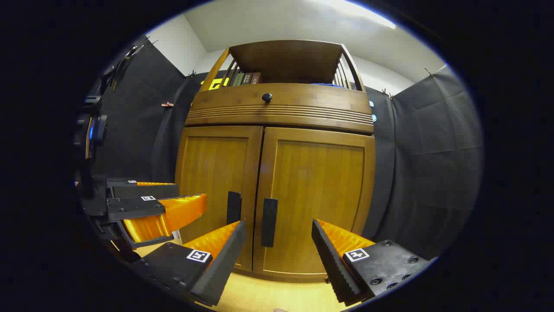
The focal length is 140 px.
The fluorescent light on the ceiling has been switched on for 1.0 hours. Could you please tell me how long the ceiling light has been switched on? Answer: The ceiling light has been switched on for 1.0 hours.
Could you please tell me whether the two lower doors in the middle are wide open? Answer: No, the two lower doors are closed.
What is the depth value of the wooden shoe cabinet at (281,108)? Report lengths in cm. Tell me briefly. Answer: Roughly 34.3 cm from the viewpoint.
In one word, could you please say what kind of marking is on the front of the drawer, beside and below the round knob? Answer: Grooves
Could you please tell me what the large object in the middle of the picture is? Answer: A wooden cabinet
From this vantage point, how far off is pixel (389,122)? Report lengths in cm. Tell me briefly. Answer: Roughly 87.2 cm.
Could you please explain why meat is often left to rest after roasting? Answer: Resting lets the juices settle back through the meat, so it stays moist when it is cut.
